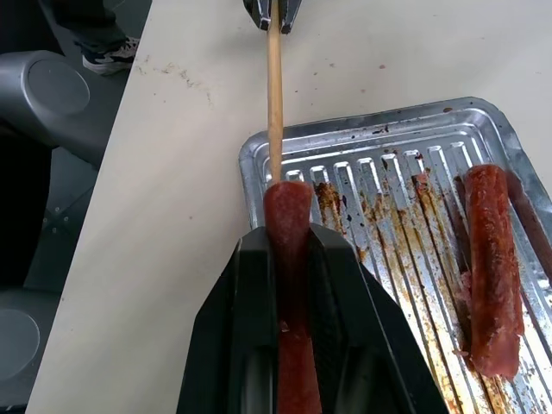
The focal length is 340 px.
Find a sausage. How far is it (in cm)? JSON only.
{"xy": [497, 321], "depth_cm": 14.2}
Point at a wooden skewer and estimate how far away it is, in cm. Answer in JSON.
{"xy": [274, 52], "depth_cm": 11.9}
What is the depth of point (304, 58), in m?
0.207
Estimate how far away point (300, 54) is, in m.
0.208
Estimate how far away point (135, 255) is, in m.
0.165
